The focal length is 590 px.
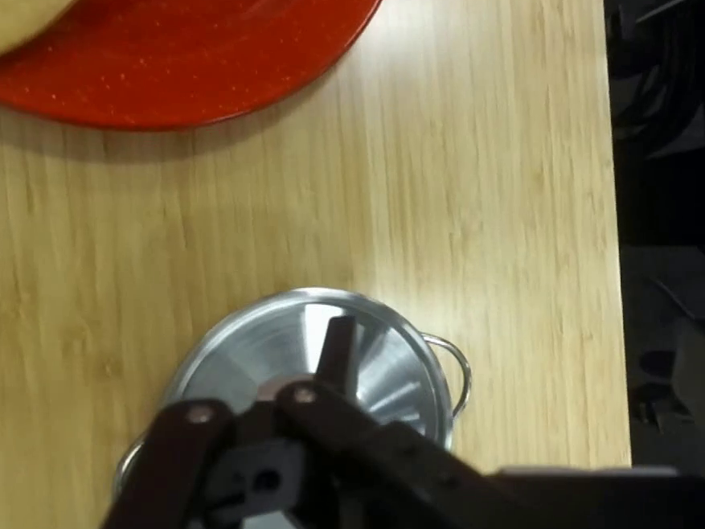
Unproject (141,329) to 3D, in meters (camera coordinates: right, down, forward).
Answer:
(-0.095, 0.029, 0.279)

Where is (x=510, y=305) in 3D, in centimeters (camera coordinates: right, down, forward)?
(8.8, 2.3, 32.2)

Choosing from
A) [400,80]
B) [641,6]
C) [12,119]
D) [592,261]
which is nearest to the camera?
[12,119]

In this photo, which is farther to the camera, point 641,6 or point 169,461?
point 641,6

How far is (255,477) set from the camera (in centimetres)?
11.5

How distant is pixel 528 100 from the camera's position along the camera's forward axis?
0.32 m

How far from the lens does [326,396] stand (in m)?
0.12

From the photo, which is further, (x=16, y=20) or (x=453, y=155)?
(x=453, y=155)

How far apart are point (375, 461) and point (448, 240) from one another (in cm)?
23.4

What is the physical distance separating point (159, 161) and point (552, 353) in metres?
0.23

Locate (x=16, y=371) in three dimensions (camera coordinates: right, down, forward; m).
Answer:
(-0.142, 0.046, 0.268)

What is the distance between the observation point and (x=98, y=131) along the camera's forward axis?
27.5 centimetres

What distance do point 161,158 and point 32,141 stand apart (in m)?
0.05

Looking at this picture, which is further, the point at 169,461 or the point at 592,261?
the point at 592,261

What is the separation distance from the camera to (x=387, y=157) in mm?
305

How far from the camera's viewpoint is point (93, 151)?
0.900 ft

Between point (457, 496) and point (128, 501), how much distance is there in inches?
1.90

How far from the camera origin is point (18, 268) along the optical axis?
26.8 cm

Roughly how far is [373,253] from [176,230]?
0.310ft

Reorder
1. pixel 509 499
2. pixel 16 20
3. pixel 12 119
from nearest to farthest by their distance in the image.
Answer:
pixel 509 499
pixel 16 20
pixel 12 119

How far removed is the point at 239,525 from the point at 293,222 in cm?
19.2

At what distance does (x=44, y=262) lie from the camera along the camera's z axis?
27.0 centimetres

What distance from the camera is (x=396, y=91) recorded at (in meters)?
0.31
